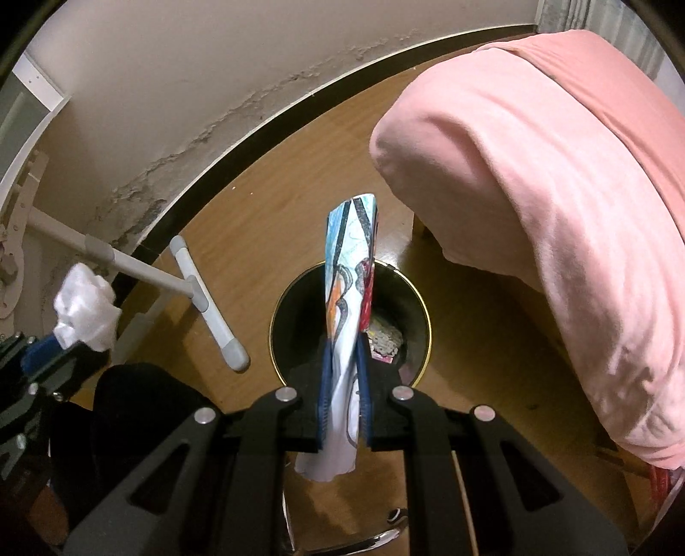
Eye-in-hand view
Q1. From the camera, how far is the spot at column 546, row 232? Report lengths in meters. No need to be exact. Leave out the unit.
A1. 0.18

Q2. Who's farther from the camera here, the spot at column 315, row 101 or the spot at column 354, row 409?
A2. spot at column 315, row 101

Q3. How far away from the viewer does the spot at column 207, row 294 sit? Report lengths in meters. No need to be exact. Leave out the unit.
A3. 0.69

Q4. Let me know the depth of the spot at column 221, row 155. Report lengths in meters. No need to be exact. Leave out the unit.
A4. 0.73

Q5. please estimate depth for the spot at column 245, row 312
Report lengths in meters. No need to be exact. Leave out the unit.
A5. 0.68

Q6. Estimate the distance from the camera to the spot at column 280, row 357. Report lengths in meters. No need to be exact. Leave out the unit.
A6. 0.40

